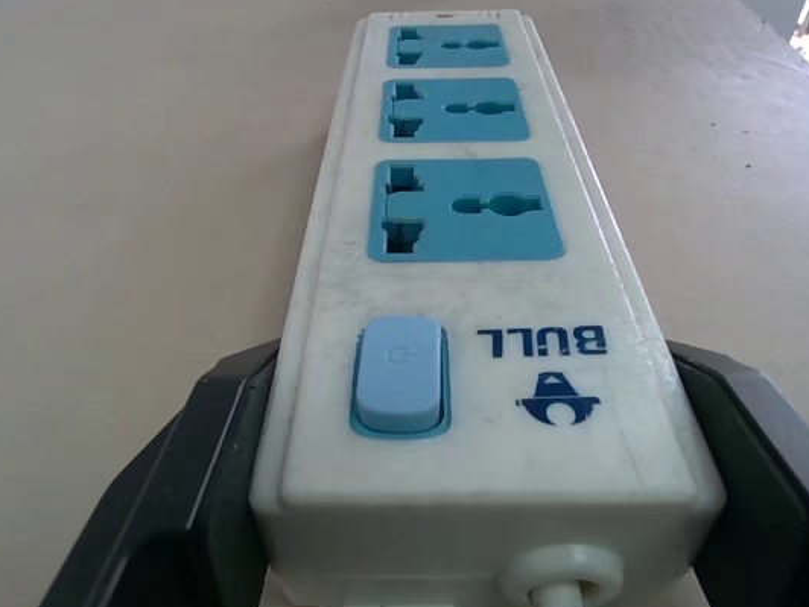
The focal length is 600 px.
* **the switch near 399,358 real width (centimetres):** 1.1
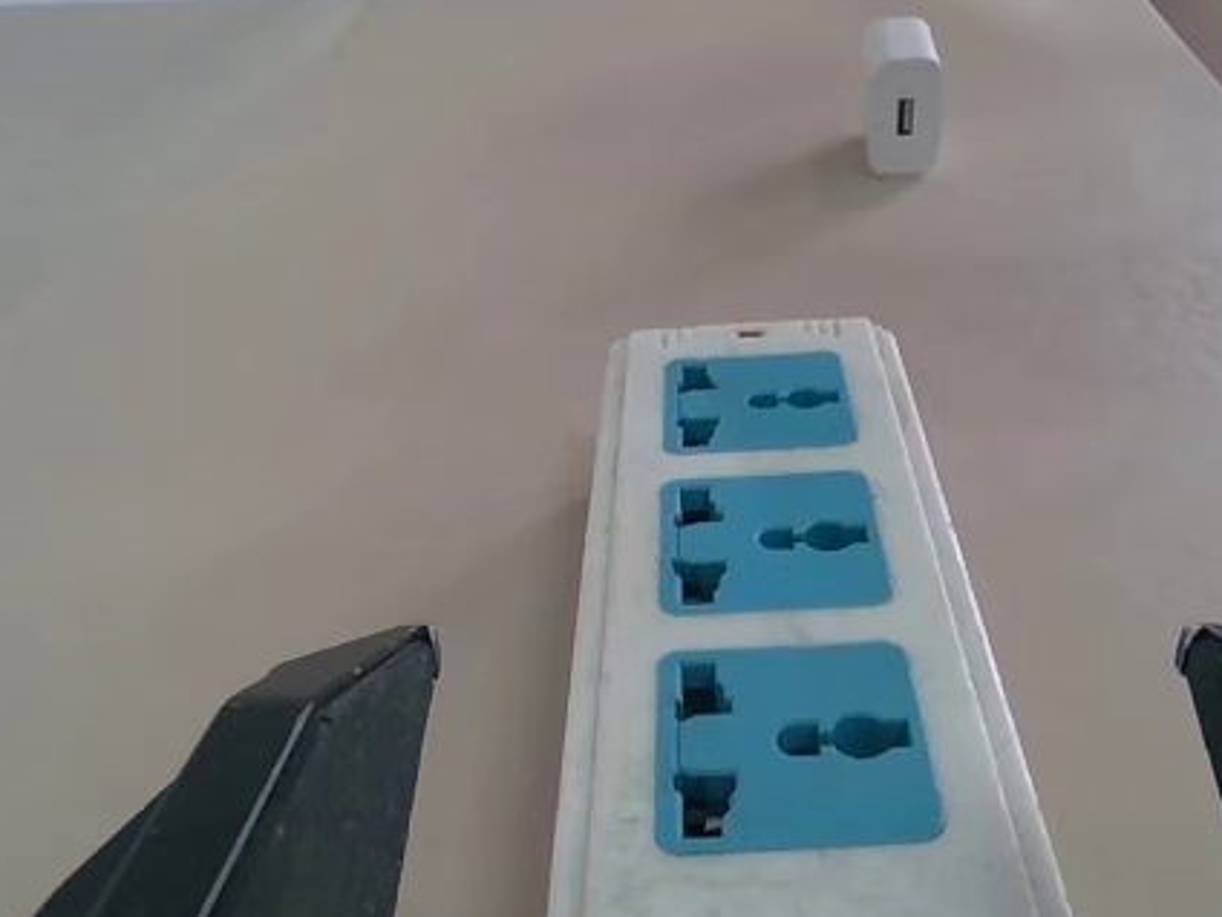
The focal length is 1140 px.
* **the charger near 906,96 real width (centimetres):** 2.4
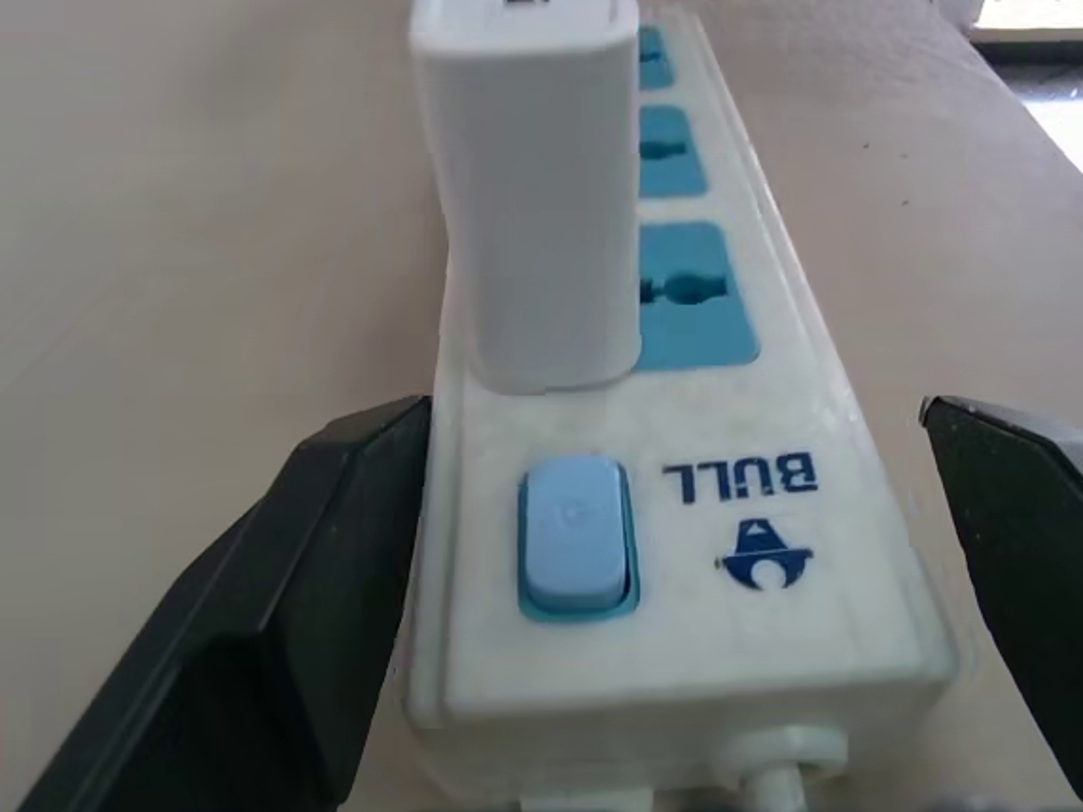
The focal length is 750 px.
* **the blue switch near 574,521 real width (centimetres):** 1.2
